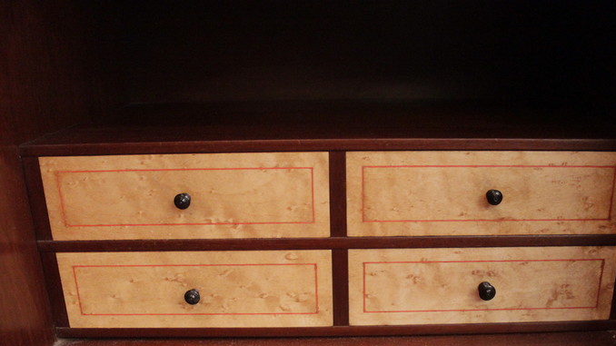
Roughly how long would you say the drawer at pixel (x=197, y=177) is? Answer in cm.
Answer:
27.5 centimetres
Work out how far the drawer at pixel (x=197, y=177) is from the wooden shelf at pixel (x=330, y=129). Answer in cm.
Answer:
14.3 centimetres
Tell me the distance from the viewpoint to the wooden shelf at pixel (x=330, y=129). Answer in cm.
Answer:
81.0 centimetres
